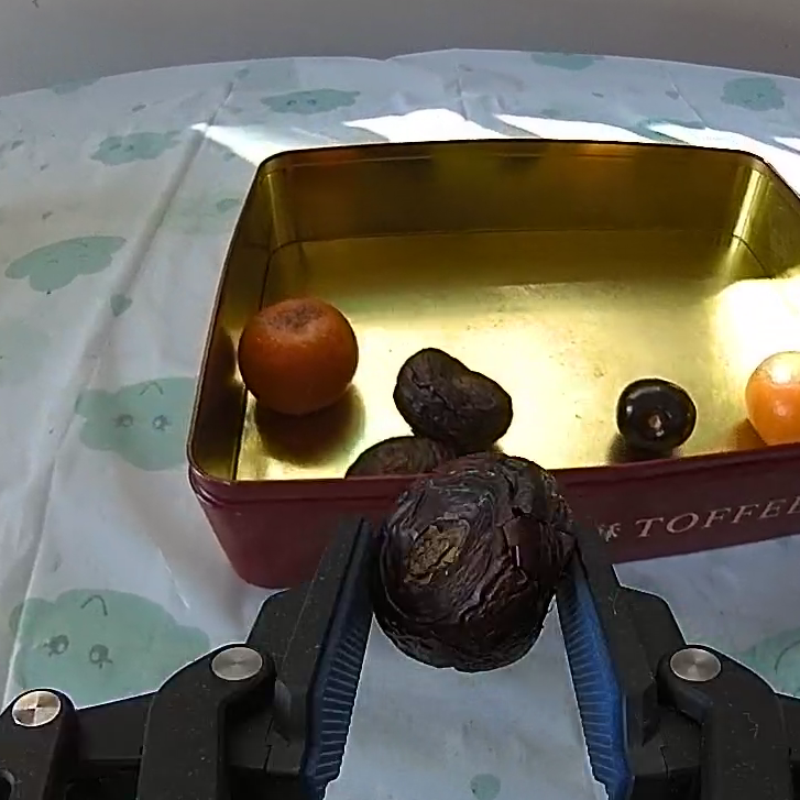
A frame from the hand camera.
Seen from the camera, does the red-and-gold metal tin near x=679, y=522 have to move closer or farther to get over to the dark wrinkly round fruit near x=472, y=560?
A: farther
B: closer
B
right or left: where does the dark wrinkly round fruit near x=472, y=560 have to go to get to the red-and-gold metal tin near x=679, y=522?
A: left
B: right
B
Is a gripper opening of 0.01 meters too small to fit around the dark wrinkly round fruit near x=472, y=560?
A: Yes
B: No
A
